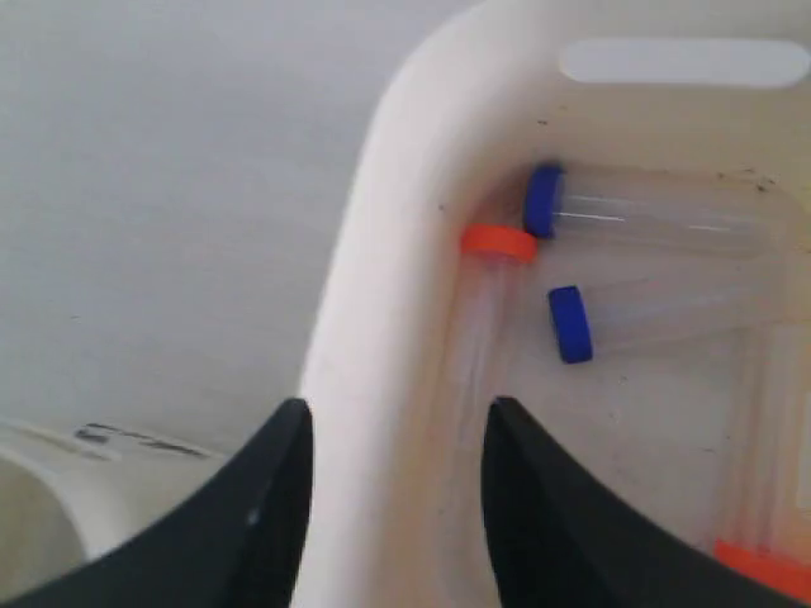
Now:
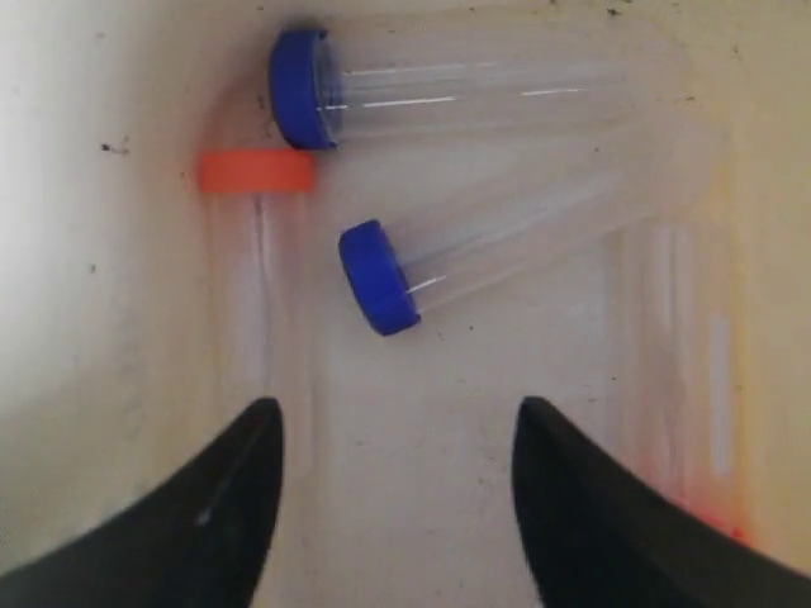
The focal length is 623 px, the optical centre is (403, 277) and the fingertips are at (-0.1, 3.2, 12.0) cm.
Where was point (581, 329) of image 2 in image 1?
[708, 396]
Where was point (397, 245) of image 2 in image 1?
[586, 304]
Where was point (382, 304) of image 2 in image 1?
[572, 339]
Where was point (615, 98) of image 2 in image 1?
[755, 240]
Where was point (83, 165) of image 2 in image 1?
[416, 214]
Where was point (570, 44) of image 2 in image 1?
[728, 203]
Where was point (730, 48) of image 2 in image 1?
out of view
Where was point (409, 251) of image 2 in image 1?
[595, 310]
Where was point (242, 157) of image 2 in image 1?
[497, 230]
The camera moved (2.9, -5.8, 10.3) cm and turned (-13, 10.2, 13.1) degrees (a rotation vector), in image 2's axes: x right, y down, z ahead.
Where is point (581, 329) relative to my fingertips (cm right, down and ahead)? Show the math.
Match in image 1: (708, 396)
Lens distortion: small
Corrected for the turn = (708, 396) rotated by (13, -10.2, -13.1) degrees = (581, 196)
Shift in y = 196 - 329 = -133 px
Pixels from centre = 196 - 277 = -81 px
Depth = (focal length * move down - pixels from centre * move ahead) / shift = (623 * (-5.8) - (-81) * 10.3) / (-133) = (-3613.4 - (-834.3)) / (-133) = -2779.1 / (-133) = 20.9 cm
Right of the camera = (x - centre x) * depth / focal length = (581 - 403) * 20.9 / 623 = 6.0 cm
Down from the camera = (y - centre y) * depth / focal length = (329 - 277) * 20.9 / 623 = 1.7 cm
From the fingertips = (right, down, depth) - fingertips = (6.0, 1.7, 20.9) - (-0.1, 3.2, 12.0) = (6.1, -1.5, 8.9) cm
If I closed now, would that point be between the fingertips? no
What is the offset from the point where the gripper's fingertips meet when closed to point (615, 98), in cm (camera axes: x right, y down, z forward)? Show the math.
Match in image 1: (755, 240)
Lens distortion: small
Corrected for the turn = (755, 240) rotated by (13, -10.2, -13.1) degrees = (603, 37)
Shift in y = 37 - 98 = -61 px
Pixels from centre = 37 - 277 = -240 px
Depth = (focal length * move down - pixels from centre * move ahead) / shift = (623 * (-5.8) - (-240) * 10.3) / (-61) = (-3613.4 - (-2472)) / (-61) = -1141.4 / (-61) = 18.7 cm
Right of the camera = (x - centre x) * depth / focal length = (615 - 403) * 18.7 / 623 = 6.4 cm
Down from the camera = (y - centre y) * depth / focal length = (98 - 277) * 18.7 / 623 = -5.4 cm
From the fingertips = (right, down, depth) - fingertips = (6.4, -5.4, 18.7) - (-0.1, 3.2, 12.0) = (6.5, -8.6, 6.7) cm
If I closed now, would that point be between the fingertips? no
